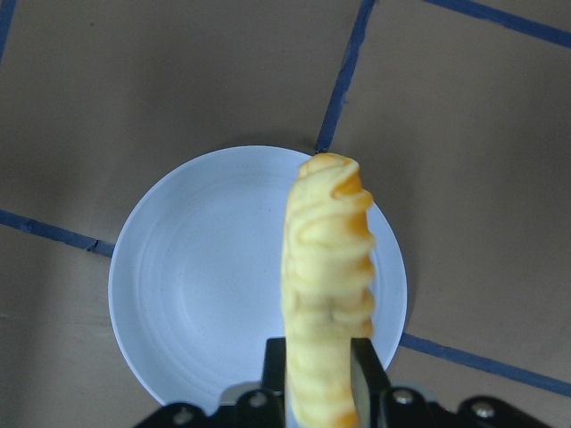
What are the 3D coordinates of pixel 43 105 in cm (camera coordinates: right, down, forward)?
(-17.6, -7.8, 29.8)

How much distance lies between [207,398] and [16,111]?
249 mm

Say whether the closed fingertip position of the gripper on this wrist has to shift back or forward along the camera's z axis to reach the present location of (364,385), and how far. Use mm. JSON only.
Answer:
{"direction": "back", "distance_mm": 30}

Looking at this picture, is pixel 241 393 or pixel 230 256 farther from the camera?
pixel 230 256

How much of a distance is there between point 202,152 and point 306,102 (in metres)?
0.083

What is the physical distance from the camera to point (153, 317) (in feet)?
0.977

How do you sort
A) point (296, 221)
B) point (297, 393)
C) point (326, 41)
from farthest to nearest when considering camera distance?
point (326, 41), point (296, 221), point (297, 393)

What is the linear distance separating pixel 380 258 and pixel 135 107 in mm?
203

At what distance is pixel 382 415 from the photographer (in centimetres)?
10.7

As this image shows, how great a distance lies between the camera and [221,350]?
0.304m

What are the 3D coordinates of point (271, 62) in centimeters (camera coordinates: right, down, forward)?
(-1.1, -10.7, 29.3)

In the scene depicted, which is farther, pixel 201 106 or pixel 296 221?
pixel 201 106

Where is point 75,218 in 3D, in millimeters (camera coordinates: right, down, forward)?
(-156, 4, 304)

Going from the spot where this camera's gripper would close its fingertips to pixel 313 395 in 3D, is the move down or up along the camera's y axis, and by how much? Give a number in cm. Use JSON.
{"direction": "down", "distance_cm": 2.6}

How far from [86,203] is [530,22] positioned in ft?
1.116

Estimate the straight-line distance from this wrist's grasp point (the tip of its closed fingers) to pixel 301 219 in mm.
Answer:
77

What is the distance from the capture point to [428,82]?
291mm

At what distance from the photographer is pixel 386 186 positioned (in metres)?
0.297

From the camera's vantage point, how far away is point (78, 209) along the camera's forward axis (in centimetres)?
30.4

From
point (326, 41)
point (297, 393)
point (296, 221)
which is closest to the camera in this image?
point (297, 393)

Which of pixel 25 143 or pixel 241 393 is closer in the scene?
pixel 241 393

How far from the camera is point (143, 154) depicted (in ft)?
0.986

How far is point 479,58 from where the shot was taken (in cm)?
28.9

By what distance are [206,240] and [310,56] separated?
149mm

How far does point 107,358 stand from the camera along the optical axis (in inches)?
12.30

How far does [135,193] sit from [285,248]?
0.457 ft

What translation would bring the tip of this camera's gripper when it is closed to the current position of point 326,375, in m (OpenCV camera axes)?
(0.006, 0.017, 0.032)
